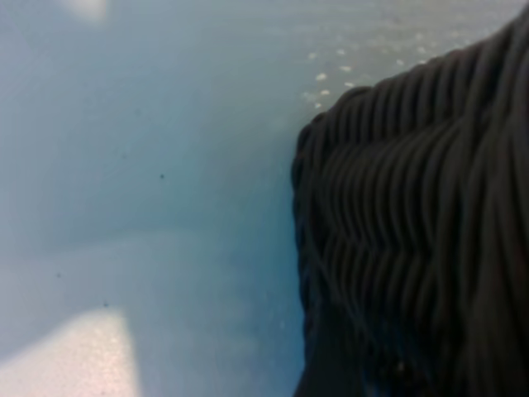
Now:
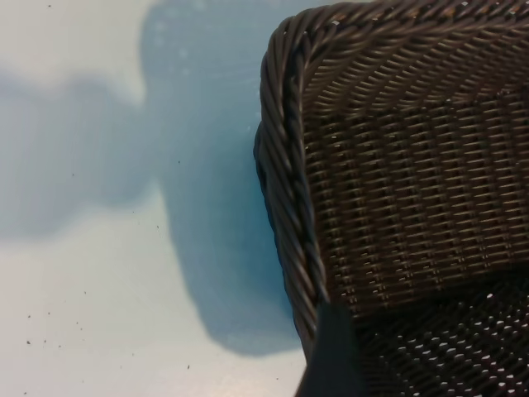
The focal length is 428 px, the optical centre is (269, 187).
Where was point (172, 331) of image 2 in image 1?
out of view
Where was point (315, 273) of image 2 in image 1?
moved
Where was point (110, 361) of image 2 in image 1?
out of view
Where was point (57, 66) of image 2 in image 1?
out of view
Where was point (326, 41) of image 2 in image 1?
moved
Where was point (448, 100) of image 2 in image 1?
out of view
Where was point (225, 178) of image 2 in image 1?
out of view
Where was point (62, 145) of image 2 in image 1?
out of view
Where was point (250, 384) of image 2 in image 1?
out of view
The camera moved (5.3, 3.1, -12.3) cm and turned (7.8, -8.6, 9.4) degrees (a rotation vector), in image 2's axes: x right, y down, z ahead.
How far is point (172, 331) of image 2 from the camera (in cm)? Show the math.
In image 1: out of view, so can't triangulate
Depth by eye: about 13.2 cm
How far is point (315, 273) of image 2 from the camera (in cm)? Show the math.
In image 1: it moved, so can't triangulate
Depth by eye: about 10.6 cm
